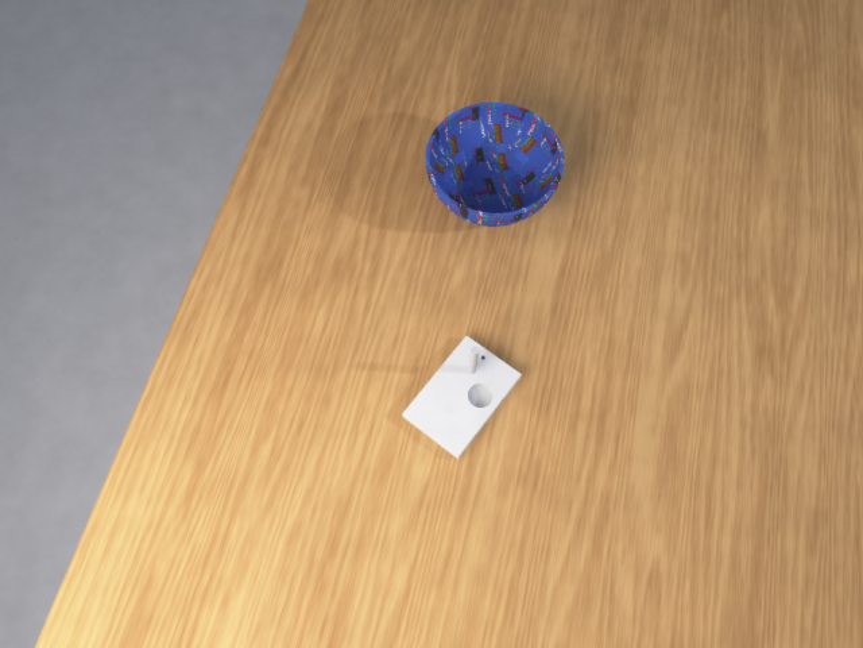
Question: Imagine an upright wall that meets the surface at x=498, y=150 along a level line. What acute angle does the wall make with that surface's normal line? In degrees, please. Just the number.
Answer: 50

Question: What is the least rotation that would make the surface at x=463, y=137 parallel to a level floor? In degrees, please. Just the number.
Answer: 63

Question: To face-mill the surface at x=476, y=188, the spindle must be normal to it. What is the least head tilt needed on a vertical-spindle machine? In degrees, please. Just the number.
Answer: 0

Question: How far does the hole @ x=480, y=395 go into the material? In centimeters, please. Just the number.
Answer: 1.0

